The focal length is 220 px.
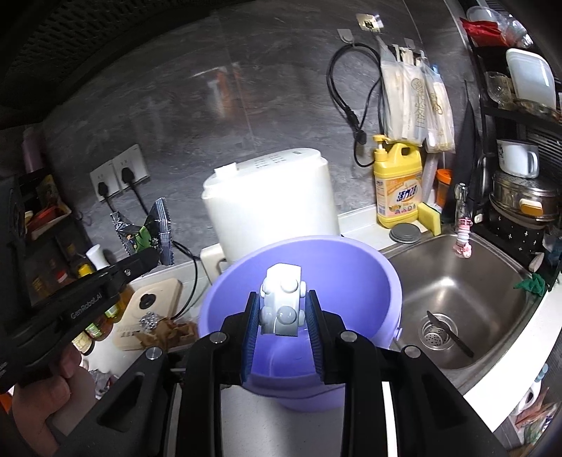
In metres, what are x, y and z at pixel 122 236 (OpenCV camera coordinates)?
(-0.157, -0.005, 0.172)

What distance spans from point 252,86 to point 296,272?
0.45m

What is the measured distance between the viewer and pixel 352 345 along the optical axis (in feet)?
0.22

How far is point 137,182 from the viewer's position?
0.42 m

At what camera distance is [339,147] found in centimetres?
48.2

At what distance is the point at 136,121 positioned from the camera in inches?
14.25

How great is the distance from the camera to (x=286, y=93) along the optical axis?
1.327 feet

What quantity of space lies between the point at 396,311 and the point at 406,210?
450 millimetres

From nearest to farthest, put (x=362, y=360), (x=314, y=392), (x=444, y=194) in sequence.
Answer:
1. (x=362, y=360)
2. (x=314, y=392)
3. (x=444, y=194)

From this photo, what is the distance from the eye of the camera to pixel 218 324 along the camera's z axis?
199 millimetres

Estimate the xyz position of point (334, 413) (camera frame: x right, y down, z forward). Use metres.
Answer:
(0.068, 0.221, 0.205)

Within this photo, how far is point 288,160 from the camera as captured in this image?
0.29 meters

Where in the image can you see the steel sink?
(492, 316)

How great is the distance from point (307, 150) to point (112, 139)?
46.4cm

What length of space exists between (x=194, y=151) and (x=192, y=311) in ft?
1.17

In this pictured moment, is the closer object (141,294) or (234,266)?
(234,266)

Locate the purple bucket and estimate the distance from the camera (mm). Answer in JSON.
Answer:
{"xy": [351, 267], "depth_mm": 248}

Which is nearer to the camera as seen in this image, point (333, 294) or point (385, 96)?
point (333, 294)

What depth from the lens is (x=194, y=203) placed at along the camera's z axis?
0.48 metres
